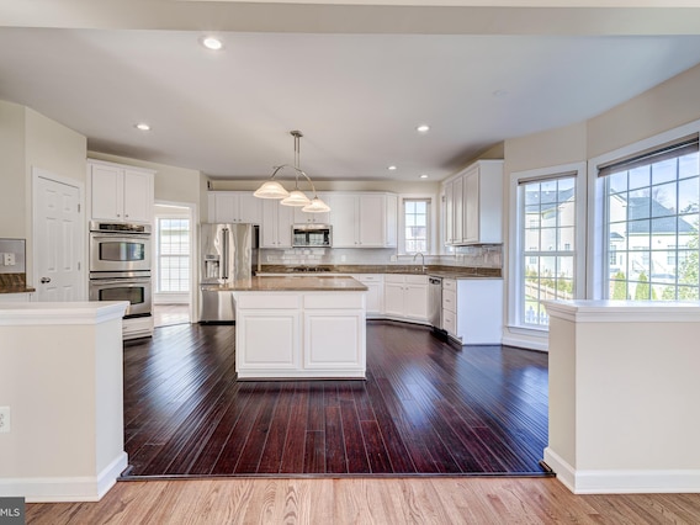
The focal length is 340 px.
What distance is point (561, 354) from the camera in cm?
182

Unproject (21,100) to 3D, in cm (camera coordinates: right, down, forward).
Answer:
(-298, -147, 295)

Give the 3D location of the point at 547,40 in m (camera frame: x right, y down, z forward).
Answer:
(1.28, -1.45, 2.29)

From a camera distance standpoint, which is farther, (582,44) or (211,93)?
(211,93)

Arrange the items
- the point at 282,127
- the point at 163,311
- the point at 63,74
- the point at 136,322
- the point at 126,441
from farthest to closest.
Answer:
the point at 163,311 > the point at 136,322 > the point at 282,127 > the point at 63,74 > the point at 126,441

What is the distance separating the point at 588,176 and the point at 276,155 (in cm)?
376

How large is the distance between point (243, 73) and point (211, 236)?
3409mm

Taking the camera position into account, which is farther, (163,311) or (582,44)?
(163,311)

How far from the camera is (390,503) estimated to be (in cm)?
158

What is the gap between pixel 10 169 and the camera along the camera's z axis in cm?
304

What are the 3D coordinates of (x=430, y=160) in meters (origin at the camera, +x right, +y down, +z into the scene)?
(1.18, -1.50, 5.12)

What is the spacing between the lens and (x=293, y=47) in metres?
2.27

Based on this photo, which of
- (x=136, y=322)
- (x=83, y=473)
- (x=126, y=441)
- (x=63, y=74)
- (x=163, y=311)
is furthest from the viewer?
(x=163, y=311)

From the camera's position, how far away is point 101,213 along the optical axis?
410cm

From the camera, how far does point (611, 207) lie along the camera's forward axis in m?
3.61

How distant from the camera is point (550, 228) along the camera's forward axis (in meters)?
4.16

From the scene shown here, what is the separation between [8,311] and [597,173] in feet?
15.9

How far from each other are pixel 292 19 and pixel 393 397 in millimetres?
2609

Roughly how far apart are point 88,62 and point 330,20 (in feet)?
6.43

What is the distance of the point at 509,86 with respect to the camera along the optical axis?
291 cm

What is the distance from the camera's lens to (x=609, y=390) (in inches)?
67.8

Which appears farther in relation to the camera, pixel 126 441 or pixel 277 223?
pixel 277 223

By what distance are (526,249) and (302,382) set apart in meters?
3.14
